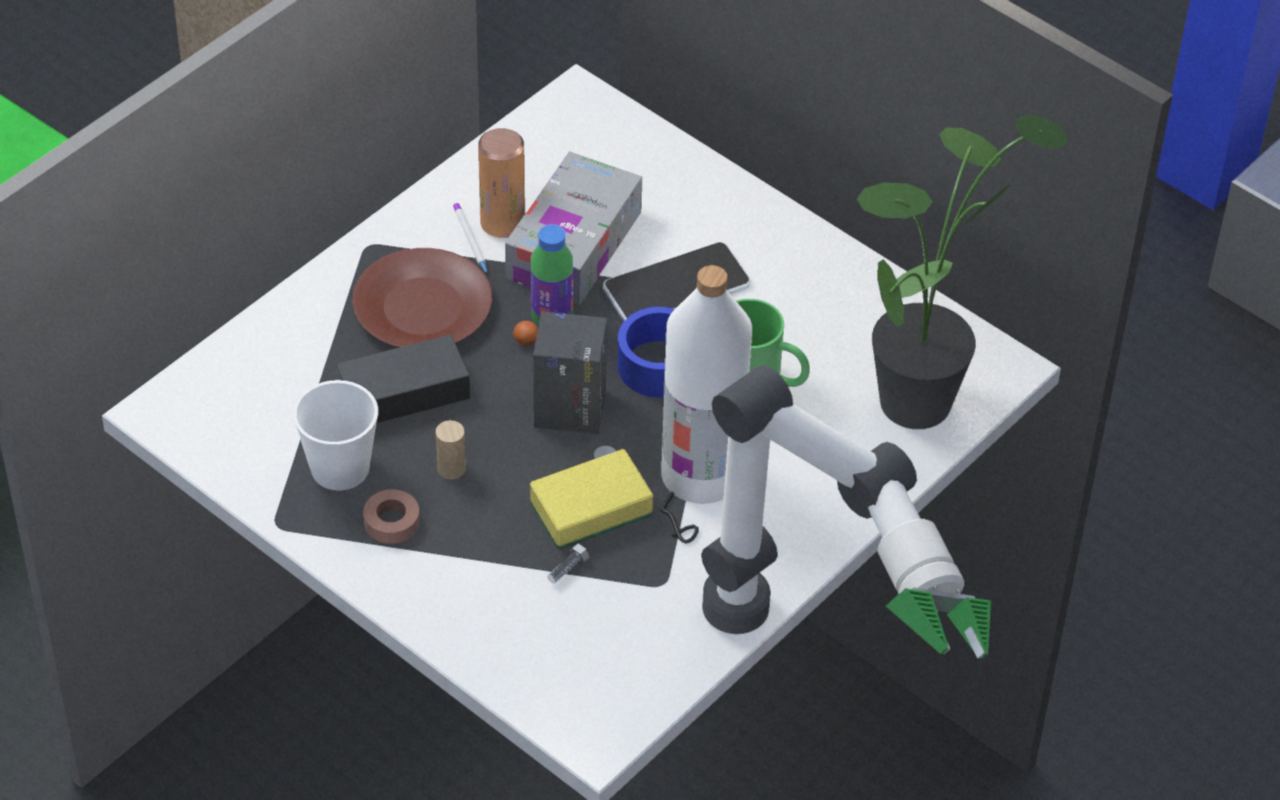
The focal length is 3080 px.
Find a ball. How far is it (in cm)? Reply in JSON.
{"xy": [525, 333], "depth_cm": 345.1}
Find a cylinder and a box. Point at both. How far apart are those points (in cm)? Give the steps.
Cylinder: at (450, 449), depth ≈ 330.3 cm
Box: at (410, 377), depth ≈ 338.3 cm
Offset across the image ≈ 9.2 cm
Depth offset = 338.3 - 330.3 = 8.0 cm
Total distance = √(offset across the image² + depth offset²) = √(9.2² + 8.0²) = 12.2 cm
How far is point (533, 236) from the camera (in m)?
3.500
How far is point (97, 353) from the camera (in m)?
3.644
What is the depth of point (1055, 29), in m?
3.323
